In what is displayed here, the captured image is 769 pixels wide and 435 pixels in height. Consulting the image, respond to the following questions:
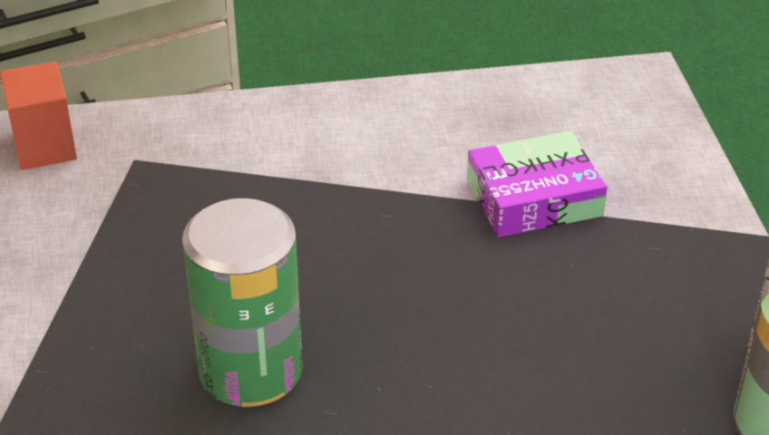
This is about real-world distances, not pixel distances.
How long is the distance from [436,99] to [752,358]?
1.289 feet

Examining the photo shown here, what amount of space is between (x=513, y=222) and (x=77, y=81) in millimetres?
1237

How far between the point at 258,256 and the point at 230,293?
28mm

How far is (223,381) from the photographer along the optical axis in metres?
0.877

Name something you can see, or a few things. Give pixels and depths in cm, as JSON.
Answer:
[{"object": "can", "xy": [244, 301], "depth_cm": 82.9}, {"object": "block", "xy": [38, 115], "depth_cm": 104.5}]

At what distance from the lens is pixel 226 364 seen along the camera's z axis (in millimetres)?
866

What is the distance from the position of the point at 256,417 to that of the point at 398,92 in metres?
0.355

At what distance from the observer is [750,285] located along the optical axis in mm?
977

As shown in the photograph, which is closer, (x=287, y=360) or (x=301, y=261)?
(x=287, y=360)

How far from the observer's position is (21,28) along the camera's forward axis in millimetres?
1886

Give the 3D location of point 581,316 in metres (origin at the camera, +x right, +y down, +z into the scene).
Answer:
(0.132, 0.066, 0.955)

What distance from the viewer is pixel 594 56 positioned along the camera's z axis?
2512 mm

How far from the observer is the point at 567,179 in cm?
101.8

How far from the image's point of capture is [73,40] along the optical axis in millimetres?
2015

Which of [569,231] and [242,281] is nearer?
[242,281]

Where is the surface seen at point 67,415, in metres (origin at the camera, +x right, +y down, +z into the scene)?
(-0.197, 0.123, 0.889)

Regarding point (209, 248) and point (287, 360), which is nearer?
point (209, 248)

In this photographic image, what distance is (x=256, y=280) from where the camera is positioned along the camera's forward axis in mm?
820
